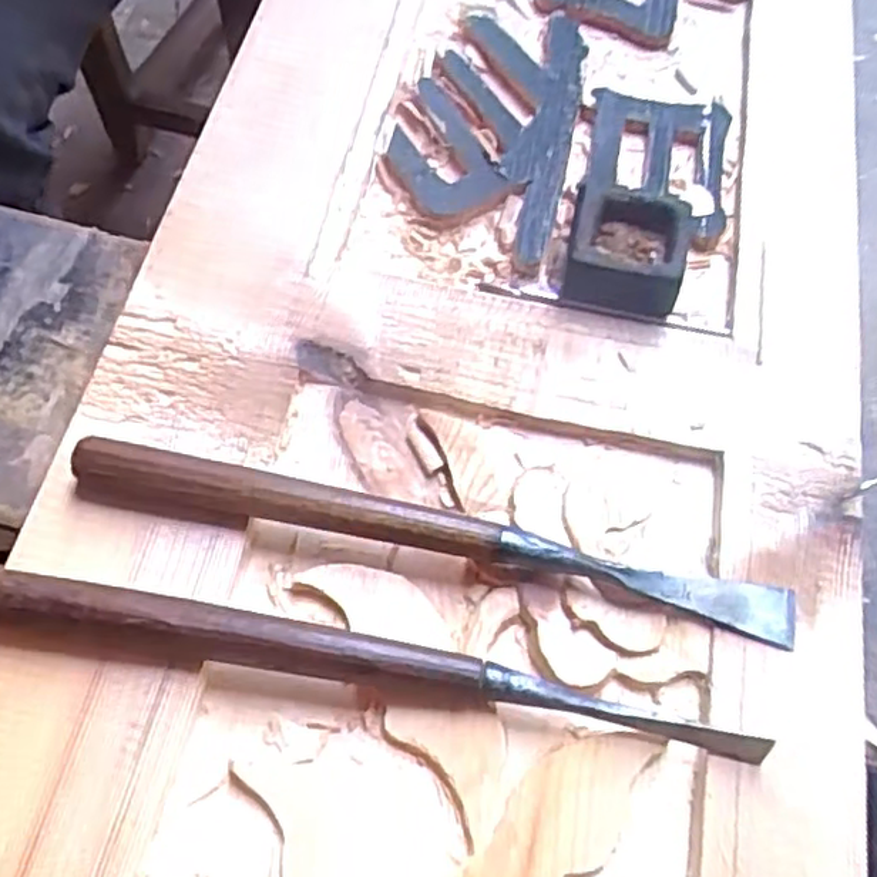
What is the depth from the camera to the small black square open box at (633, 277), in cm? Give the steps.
Opposite edges: (638, 194), (617, 312)
Real size across the line of sight: about 5.0 cm
Apparent size = sqrt((638 - 617)^2 + (312 - 194)^2) = 120 px
Focal length: about 870 px
Distance from the camera = focal length * real size / apparent size = 870 * 5.0 / 120 = 36.2 cm
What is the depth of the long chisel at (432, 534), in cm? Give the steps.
Opposite edges: (70, 454), (794, 619)
Real size across the line of sight: about 26.0 cm
Apparent size = sqrt((794 - 70)^2 + (619 - 454)^2) = 743 px
Distance from the camera = focal length * real size / apparent size = 870 * 26.0 / 743 = 30.4 cm
